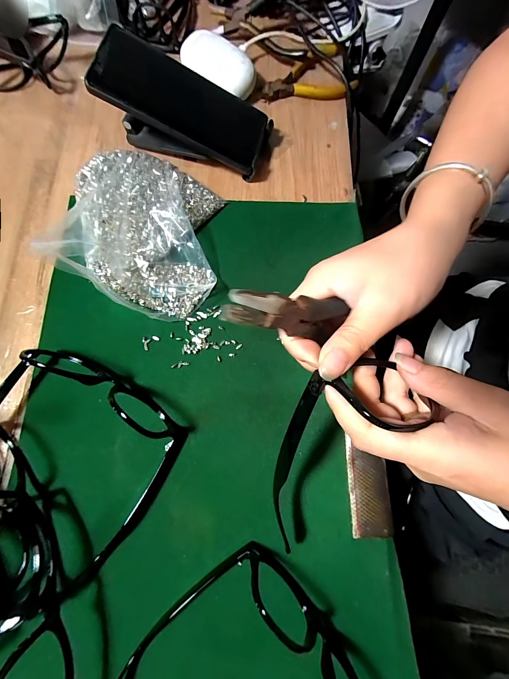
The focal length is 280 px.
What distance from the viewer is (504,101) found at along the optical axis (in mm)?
190

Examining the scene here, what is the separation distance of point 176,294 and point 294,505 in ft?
0.719

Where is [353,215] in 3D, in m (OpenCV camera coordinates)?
(0.106, -0.132, 0.303)

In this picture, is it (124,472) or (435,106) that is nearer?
(124,472)

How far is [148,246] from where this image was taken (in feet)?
0.914

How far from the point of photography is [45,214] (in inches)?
12.08

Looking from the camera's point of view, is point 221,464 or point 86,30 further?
point 86,30

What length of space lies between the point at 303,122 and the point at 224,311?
0.840ft

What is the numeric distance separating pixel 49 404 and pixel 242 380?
0.177m

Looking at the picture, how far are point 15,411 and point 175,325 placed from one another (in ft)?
0.529

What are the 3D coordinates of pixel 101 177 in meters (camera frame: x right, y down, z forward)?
(-0.146, -0.155, 0.273)

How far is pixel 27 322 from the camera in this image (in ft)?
0.906

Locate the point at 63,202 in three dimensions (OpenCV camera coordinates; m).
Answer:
(-0.209, -0.150, 0.312)

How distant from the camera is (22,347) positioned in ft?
0.887

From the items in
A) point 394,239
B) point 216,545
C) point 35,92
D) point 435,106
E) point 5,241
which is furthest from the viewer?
point 435,106

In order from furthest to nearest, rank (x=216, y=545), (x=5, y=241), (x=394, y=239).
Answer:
1. (x=5, y=241)
2. (x=216, y=545)
3. (x=394, y=239)

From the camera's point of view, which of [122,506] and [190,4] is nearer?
[122,506]

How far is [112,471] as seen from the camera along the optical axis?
24.6 centimetres

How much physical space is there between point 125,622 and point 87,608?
0.031 m

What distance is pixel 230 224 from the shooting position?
0.990ft

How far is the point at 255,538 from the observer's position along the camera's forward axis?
0.760ft

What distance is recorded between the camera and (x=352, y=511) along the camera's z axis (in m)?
0.235

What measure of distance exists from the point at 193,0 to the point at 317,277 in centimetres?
48.1
